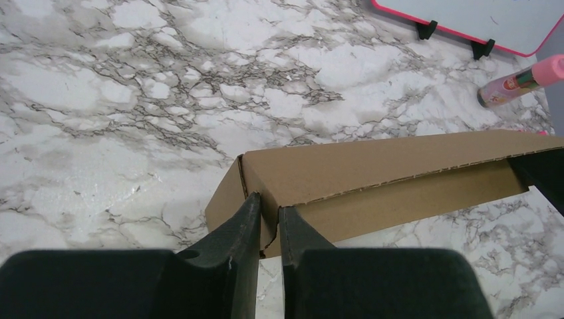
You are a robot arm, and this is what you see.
How far away from the viewer does pixel (339, 90) sit, in centimetres? Roughly is fine.
44 centimeters.

Is the camera more than 81 centimeters away from pixel (376, 77)? Answer yes or no.
No.

What depth does the camera see pixel (445, 88) at, in centimetres? Roughly is fine.
53 centimeters.

which is deeper pixel (545, 64) or pixel (474, 89)
Pixel (474, 89).

What's the z-distance of pixel (345, 50) from the camera, in centimetres? Roughly is fine.
46 centimeters.

Estimate, in the real 3D scene, the distance from pixel (474, 89) to pixel (339, 90). Measure in centimetres. Roughly is fine.
32 centimeters.

Length of the straight line joining pixel (427, 240) and pixel (445, 88), in centimetres? Roughly is fine.
28 centimeters.

